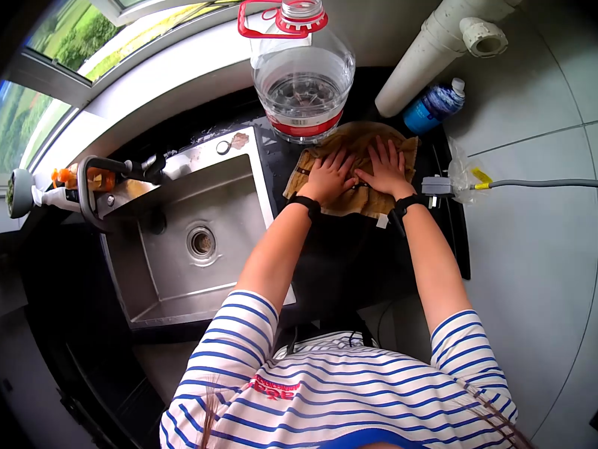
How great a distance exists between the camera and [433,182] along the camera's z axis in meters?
0.32

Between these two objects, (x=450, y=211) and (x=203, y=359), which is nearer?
(x=203, y=359)

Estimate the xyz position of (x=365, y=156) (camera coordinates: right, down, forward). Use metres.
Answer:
(0.153, -0.162, 0.512)

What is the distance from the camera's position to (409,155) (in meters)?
0.52

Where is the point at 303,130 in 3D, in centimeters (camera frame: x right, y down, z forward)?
(0.6, -17.9, 41.3)

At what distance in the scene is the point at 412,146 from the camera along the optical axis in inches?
19.60

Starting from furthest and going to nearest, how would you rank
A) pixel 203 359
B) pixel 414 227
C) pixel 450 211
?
pixel 450 211 → pixel 414 227 → pixel 203 359

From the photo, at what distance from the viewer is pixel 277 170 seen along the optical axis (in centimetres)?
53.6

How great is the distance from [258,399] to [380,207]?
1.565ft

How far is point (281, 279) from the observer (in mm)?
319

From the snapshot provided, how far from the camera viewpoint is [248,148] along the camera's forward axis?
0.53 m

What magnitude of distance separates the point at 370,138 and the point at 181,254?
0.70 m

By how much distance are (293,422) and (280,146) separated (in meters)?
0.53

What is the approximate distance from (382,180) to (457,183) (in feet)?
0.73

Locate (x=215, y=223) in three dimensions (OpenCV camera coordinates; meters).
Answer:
(-0.286, -0.007, 0.749)

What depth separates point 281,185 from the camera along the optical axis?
0.54m

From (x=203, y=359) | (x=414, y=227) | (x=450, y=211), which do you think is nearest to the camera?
(x=203, y=359)

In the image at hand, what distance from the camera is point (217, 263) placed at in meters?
0.74

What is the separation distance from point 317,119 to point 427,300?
35.0 cm

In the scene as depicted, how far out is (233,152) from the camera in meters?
0.53

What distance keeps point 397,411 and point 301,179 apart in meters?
0.48

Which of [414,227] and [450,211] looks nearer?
[414,227]
